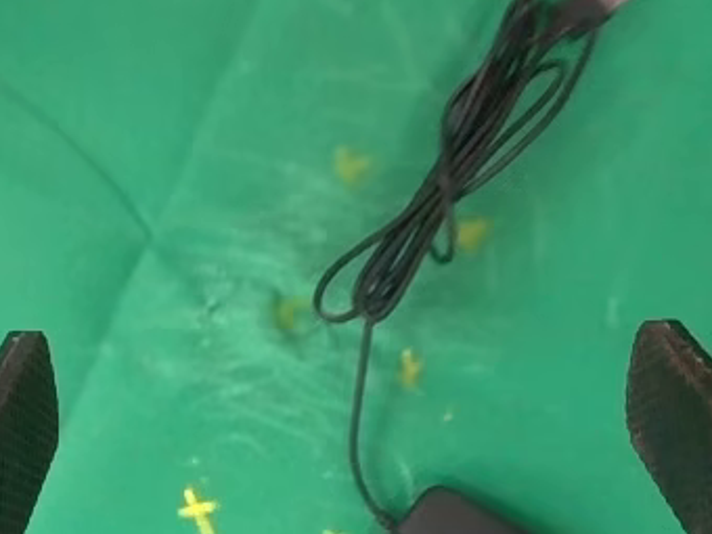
**Question:** depth from camera for the spot at pixel (49, 292)
[centimetres] Answer in JSON.
**Answer:** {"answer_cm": 31.1}

**Question:** Guess how far the spot at pixel (285, 229) is from the lens. [centimetres] Answer in JSON.
**Answer:** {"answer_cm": 33.1}

**Question:** I'm checking: the spot at pixel (229, 118) further than 20 centimetres from the camera? Answer in JSON.
**Answer:** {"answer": true}

**Question:** How far do you reckon the spot at pixel (260, 470) is from the spot at pixel (156, 189), in centimetres? Answer in JSON.
**Answer:** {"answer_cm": 11.3}

**Question:** Tell me the distance from the viewpoint to the spot at pixel (447, 235). [centimetres] Answer in JSON.
**Answer:** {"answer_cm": 32.5}

